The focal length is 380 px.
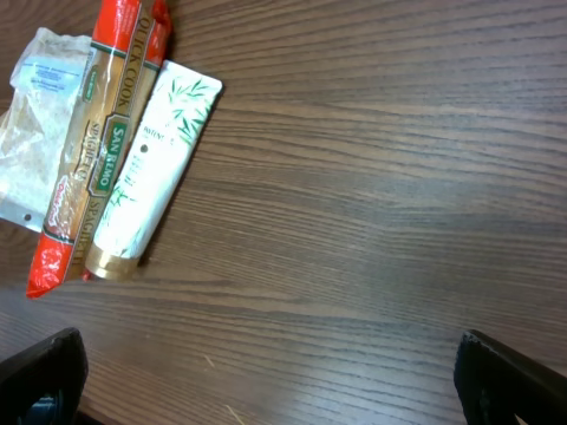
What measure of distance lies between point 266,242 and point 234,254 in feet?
0.115

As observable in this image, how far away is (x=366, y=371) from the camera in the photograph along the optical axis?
0.311m

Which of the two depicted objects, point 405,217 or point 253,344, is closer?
point 405,217

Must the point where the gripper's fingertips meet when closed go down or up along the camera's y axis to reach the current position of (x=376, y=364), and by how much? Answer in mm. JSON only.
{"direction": "down", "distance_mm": 86}

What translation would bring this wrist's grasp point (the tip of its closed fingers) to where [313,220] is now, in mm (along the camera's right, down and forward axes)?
(29, -28, 227)

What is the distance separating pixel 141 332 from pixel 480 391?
38.5 cm

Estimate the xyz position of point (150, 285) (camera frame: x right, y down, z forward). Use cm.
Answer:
(-13.9, 7.6, 39.6)

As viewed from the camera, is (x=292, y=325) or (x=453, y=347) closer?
(x=453, y=347)

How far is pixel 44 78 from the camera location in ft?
1.282

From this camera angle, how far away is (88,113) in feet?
1.100

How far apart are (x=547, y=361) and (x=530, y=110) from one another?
0.168 meters

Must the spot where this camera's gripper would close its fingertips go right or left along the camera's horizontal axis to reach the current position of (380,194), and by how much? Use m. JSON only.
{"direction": "right", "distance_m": 0.079}

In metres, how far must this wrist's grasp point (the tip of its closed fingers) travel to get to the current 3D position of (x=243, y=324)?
0.270

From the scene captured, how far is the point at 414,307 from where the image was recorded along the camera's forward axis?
0.294 metres

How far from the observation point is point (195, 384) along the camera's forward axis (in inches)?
14.95

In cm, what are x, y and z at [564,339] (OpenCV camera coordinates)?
(18.4, 8.4, 25.7)

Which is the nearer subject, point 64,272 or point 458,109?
point 458,109

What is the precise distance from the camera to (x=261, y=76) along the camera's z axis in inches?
13.13

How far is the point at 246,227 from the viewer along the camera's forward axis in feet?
1.140

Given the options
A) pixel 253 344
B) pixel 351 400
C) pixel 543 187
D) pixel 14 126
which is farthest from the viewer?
pixel 14 126

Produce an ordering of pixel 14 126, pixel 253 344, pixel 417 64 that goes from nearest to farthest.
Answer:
pixel 417 64 < pixel 253 344 < pixel 14 126

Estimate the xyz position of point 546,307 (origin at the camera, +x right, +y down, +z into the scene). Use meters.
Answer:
(0.175, 0.063, 0.260)

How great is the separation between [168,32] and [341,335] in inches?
12.44

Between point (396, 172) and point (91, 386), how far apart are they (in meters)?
0.417

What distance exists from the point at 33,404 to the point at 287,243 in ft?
0.864

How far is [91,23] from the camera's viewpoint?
1.343 feet

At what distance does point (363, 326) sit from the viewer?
0.310 meters
